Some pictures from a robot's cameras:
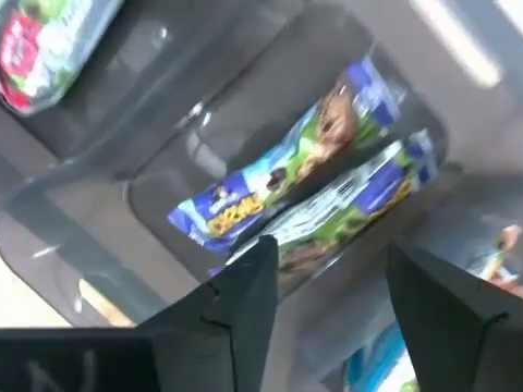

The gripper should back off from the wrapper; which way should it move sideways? Left
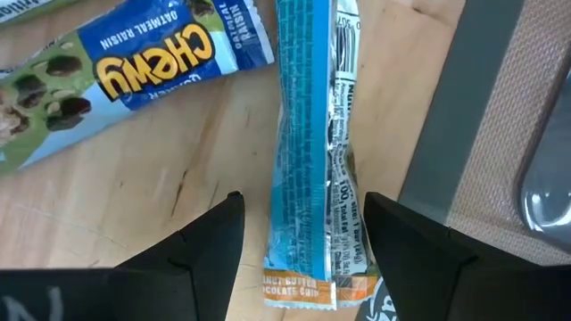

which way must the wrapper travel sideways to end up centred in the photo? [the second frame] Right
